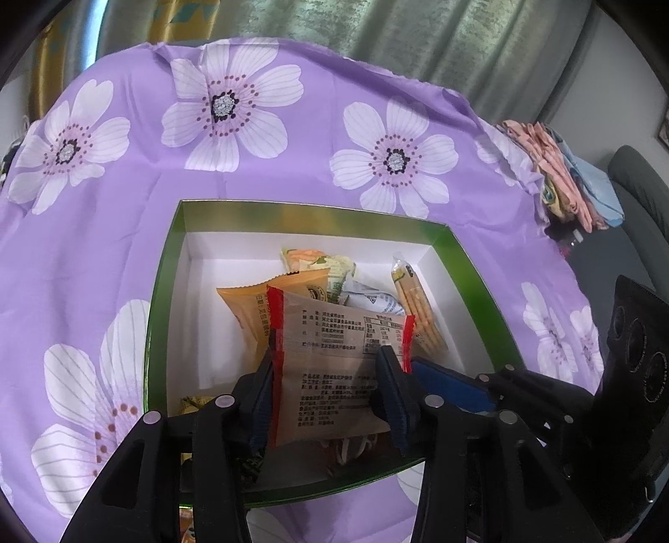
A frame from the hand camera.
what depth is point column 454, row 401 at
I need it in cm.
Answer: 12.1
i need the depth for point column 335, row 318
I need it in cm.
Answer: 11.4
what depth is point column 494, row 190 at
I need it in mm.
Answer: 418
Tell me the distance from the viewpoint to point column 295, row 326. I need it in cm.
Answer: 10.5
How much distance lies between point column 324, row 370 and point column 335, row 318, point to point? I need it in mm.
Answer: 24
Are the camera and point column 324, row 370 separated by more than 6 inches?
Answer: no
